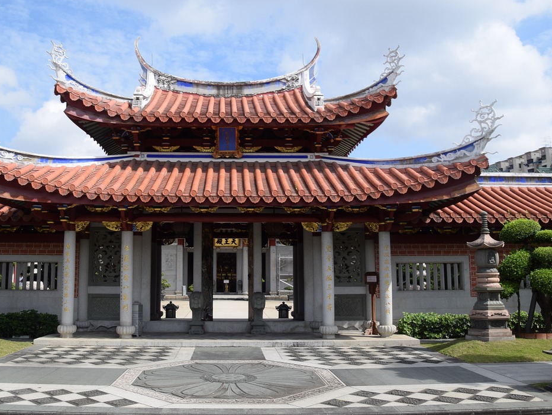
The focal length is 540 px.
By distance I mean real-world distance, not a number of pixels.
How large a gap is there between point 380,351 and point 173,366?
4.62 m

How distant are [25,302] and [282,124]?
831 cm

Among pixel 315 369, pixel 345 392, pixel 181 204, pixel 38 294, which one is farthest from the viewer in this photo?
pixel 38 294

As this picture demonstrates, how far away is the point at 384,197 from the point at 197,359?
538cm

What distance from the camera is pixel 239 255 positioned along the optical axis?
3747 cm

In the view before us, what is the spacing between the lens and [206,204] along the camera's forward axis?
12068 mm

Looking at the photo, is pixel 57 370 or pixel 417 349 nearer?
pixel 57 370

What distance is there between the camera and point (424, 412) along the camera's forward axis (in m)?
7.18

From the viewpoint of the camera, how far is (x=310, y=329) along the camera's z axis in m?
14.2

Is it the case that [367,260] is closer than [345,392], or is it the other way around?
[345,392]

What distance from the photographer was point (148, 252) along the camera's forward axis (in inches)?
549

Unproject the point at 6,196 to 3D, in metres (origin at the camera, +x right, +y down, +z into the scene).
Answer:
(-6.02, -0.24, 11.65)

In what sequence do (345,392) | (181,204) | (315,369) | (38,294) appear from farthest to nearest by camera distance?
(38,294) → (181,204) → (315,369) → (345,392)

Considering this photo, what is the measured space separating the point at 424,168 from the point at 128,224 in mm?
7402

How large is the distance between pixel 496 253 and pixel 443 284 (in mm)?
2812

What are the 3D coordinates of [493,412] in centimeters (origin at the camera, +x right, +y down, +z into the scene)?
(283, 268, 735)

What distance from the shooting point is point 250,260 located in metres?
13.9

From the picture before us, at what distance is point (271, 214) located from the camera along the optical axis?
1348 centimetres

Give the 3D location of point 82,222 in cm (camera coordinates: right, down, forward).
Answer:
(-473, 36, 1290)

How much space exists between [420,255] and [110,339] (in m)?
8.43

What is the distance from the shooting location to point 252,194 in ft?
39.9

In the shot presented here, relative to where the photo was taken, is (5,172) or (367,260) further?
(367,260)

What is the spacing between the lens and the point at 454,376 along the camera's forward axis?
938cm
